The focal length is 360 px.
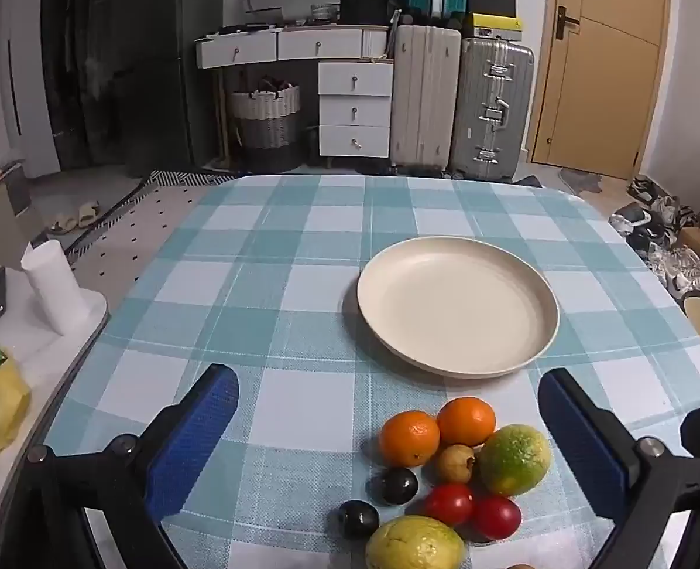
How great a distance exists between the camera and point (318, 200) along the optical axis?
59.2cm

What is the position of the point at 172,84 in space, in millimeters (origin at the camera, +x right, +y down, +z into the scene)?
(-1007, -1061, 1578)

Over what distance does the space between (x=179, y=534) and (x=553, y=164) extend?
283.5 centimetres

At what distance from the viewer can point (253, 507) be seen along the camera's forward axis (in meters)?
0.235

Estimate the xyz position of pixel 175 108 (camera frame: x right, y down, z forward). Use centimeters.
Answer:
(-100.0, -95.1, 167.0)

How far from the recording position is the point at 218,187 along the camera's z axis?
633 millimetres

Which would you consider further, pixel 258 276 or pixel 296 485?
pixel 258 276

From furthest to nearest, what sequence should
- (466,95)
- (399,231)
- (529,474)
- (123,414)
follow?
1. (466,95)
2. (399,231)
3. (123,414)
4. (529,474)

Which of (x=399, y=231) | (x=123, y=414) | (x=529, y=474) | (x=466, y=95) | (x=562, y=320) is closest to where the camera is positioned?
(x=529, y=474)

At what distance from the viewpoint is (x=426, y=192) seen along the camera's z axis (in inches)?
24.37

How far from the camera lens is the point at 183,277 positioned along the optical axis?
1.449 feet

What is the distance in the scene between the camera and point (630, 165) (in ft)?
6.947

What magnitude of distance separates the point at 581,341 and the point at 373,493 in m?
0.288

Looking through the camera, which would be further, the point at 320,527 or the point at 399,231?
the point at 399,231

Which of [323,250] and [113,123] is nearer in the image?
[323,250]

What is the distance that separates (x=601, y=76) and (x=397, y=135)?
1.637m

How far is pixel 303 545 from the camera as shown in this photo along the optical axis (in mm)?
213

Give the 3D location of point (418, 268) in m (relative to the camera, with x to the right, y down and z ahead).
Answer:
(0.086, -0.021, 0.450)

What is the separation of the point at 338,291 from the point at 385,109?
65.29 inches

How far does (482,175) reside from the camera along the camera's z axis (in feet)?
6.325

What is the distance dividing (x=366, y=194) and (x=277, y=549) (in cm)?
54.1

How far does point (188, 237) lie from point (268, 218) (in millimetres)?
131

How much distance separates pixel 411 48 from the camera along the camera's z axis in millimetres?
1534
